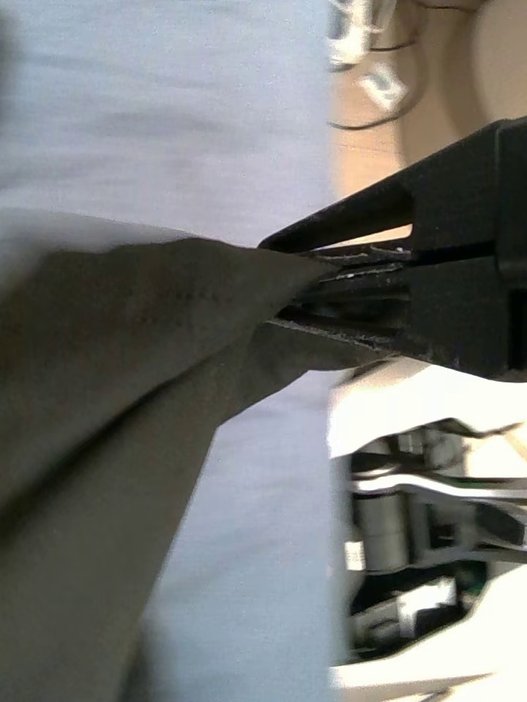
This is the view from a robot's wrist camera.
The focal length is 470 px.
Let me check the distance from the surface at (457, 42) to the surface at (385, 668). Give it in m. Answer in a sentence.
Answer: The 3D distance between the surface at (457, 42) and the surface at (385, 668) comes to 1.101 meters.
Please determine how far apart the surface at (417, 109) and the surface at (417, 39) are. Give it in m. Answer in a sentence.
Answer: Between the surface at (417, 109) and the surface at (417, 39), the distance is 0.130 meters.
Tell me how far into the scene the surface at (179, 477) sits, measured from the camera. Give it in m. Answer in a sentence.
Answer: Seen from the camera, the surface at (179, 477) lies at a depth of 0.149 meters.
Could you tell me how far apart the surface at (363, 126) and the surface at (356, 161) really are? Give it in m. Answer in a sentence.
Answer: A string stretched from the surface at (363, 126) to the surface at (356, 161) would measure 0.069 meters.
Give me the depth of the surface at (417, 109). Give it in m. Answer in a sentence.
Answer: The distance between the camera and the surface at (417, 109) comes out to 0.885 meters.
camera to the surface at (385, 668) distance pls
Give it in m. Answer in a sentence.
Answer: From the lens, the surface at (385, 668) is about 0.712 meters away.
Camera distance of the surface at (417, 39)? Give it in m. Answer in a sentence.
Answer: The distance between the camera and the surface at (417, 39) comes out to 0.862 meters.
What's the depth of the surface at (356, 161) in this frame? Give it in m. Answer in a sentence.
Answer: The z-distance from the camera to the surface at (356, 161) is 0.874 meters.
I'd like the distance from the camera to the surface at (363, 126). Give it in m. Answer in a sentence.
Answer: The surface at (363, 126) lies at roughly 0.866 meters from the camera.
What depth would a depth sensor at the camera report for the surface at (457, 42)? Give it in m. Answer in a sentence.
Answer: The distance between the lens and the surface at (457, 42) is 0.877 meters.
